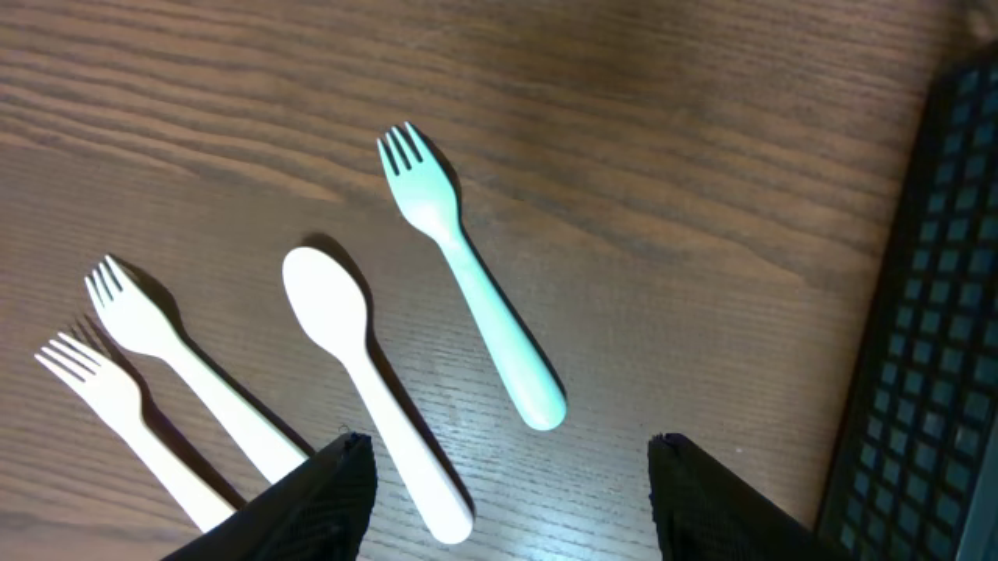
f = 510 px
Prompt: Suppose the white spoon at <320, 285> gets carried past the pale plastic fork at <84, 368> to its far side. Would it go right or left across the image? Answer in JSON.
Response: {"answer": "left"}

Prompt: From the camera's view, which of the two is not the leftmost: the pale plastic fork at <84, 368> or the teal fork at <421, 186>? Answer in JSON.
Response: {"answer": "the teal fork"}

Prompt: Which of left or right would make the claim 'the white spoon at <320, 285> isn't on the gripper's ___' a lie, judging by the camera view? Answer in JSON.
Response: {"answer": "left"}

